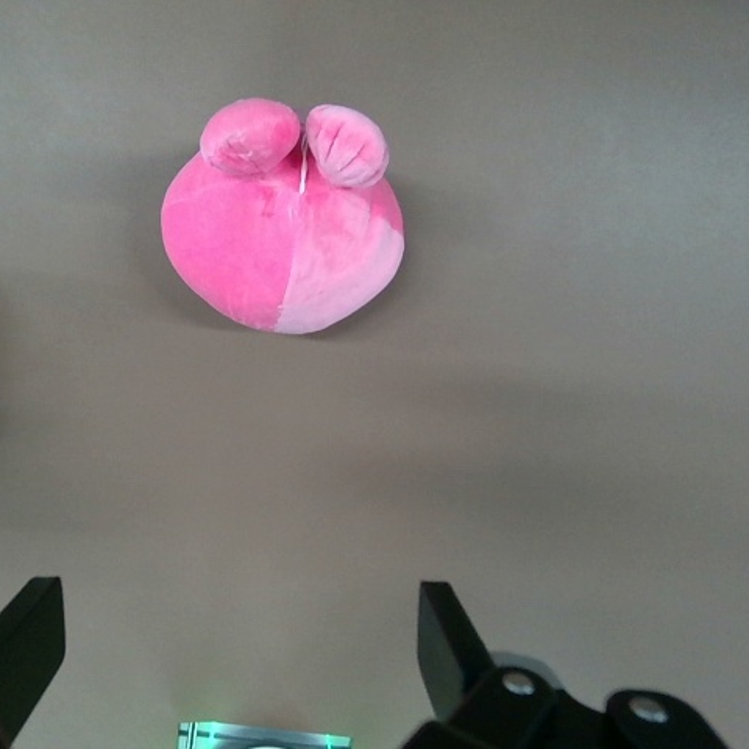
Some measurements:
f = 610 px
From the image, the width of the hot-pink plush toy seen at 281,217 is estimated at 17.8 centimetres.
